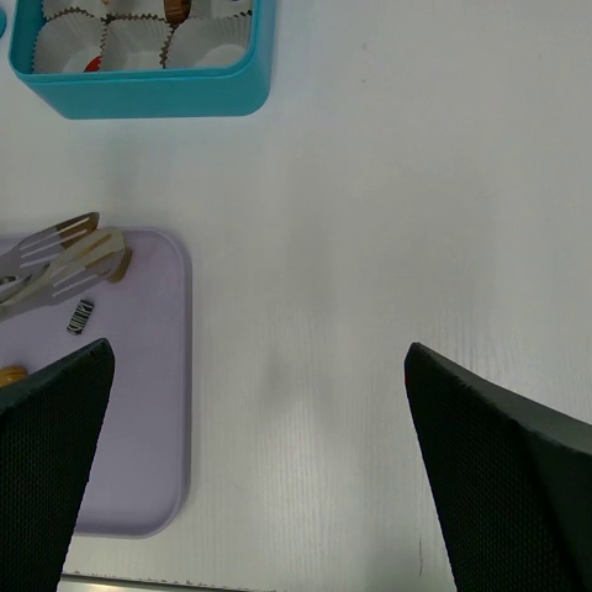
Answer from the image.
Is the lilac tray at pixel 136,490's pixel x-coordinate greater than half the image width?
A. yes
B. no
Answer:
B.
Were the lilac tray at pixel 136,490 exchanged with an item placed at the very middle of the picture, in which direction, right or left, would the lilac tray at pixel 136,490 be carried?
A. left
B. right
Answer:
B.
